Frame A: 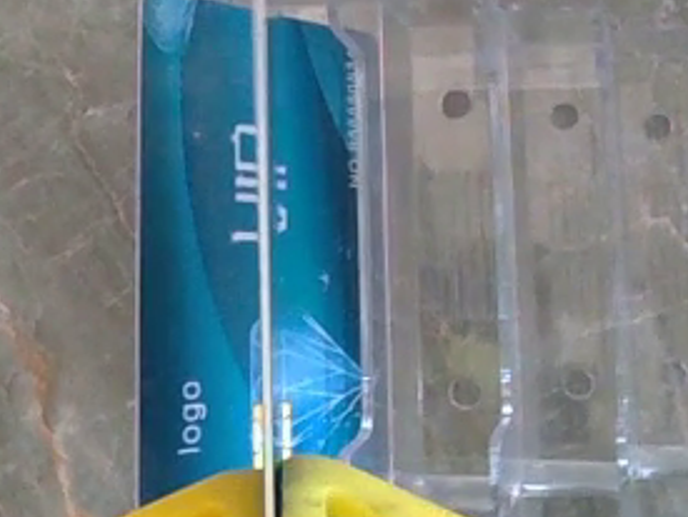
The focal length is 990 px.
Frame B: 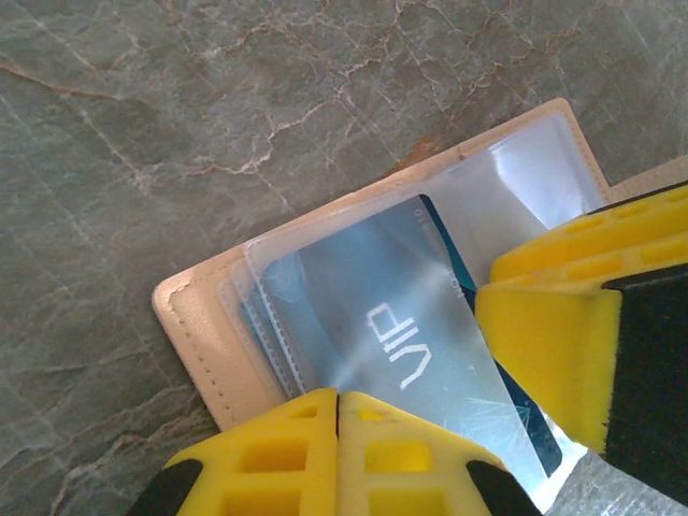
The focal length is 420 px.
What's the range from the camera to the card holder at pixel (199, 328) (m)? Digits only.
0.094
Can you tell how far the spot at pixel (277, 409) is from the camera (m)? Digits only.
0.081
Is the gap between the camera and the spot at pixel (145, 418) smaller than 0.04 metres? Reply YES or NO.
NO
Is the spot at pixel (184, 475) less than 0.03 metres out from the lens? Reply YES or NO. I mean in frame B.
NO
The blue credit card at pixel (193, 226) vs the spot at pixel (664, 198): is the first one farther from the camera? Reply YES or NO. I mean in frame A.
NO
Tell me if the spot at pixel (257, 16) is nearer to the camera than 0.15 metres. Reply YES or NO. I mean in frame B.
YES
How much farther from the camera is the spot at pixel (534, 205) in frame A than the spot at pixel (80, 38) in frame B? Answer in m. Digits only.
0.159
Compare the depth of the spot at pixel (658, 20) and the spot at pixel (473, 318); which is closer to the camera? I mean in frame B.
spot at pixel (473, 318)
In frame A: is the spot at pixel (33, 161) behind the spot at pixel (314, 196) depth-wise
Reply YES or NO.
YES
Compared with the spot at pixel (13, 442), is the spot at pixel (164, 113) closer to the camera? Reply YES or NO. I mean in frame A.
YES
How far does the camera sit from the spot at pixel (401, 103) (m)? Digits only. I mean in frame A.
0.260
